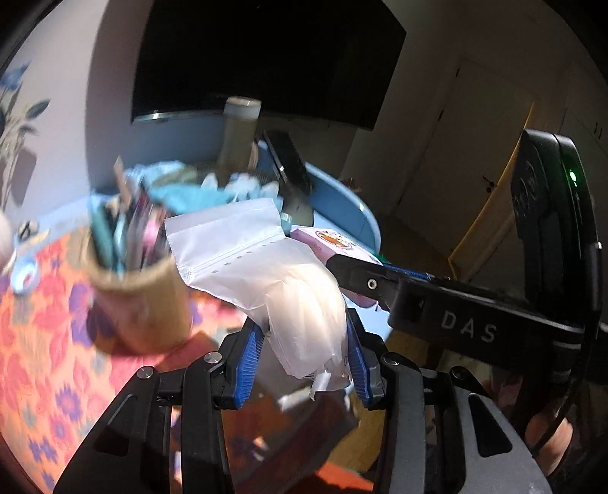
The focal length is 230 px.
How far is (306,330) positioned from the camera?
3.94 inches

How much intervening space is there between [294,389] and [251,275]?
0.167m

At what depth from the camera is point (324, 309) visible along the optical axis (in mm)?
105

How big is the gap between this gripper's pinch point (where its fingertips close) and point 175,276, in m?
0.102

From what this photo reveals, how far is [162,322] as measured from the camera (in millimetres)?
167

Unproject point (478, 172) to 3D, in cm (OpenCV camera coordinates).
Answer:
(169.7, -78.2, 167.2)

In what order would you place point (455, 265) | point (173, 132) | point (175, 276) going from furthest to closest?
point (455, 265)
point (173, 132)
point (175, 276)

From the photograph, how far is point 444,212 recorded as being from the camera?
208.6 cm

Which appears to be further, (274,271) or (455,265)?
(455,265)

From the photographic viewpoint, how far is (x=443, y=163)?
1.905 meters

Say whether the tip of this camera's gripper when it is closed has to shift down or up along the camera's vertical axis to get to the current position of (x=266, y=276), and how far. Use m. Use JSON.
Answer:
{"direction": "up", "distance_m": 0.024}

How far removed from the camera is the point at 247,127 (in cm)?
38.8

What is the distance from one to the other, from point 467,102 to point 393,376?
255.7 cm

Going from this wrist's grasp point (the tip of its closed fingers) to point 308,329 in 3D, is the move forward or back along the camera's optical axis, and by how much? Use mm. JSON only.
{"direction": "back", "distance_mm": 30}

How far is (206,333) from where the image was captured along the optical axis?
233 millimetres

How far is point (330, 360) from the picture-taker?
0.101 metres

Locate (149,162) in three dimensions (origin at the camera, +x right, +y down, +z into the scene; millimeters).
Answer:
(-357, -214, 432)

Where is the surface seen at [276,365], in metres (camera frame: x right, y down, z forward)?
(-0.027, 0.119, 0.228)

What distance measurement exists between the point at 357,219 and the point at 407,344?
112.5 cm

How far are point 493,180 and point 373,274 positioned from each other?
2418 millimetres

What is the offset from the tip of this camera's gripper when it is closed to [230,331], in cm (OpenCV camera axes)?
(-8.1, 5.3, 11.3)

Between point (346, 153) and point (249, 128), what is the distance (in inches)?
33.54

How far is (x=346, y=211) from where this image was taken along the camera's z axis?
469 mm

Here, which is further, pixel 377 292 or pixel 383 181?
pixel 383 181

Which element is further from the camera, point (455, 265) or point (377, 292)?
point (455, 265)

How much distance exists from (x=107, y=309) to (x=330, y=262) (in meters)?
0.181

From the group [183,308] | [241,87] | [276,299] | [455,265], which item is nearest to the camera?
[276,299]
